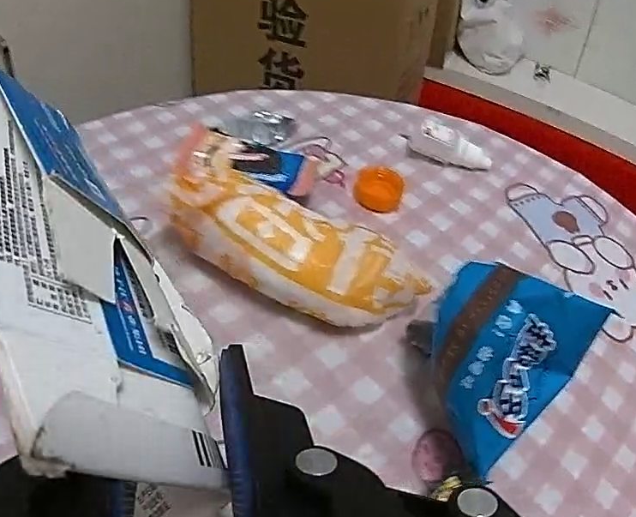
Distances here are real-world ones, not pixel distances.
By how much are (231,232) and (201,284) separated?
1.61 inches

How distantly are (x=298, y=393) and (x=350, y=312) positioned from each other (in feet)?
0.136

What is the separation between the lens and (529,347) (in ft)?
0.591

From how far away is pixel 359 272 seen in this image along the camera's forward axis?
0.759ft

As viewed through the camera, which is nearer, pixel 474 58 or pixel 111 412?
pixel 111 412

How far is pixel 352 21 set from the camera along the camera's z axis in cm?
88.5

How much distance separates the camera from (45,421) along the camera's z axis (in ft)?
0.203

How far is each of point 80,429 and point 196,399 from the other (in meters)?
0.036

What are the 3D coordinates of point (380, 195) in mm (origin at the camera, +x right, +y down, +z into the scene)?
(37, -37, 311)

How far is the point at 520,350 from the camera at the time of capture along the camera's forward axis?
18.1 cm

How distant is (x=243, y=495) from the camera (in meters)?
0.079

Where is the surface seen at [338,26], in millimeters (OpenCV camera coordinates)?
(52, -417, 900)

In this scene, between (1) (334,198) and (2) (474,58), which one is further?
(2) (474,58)

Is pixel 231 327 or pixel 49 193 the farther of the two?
pixel 231 327

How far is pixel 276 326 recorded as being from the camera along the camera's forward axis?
24.7cm

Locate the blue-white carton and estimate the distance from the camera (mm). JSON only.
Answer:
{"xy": [61, 284], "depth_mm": 82}

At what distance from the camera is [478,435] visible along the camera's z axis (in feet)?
0.589

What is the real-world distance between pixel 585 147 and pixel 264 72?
78.2cm
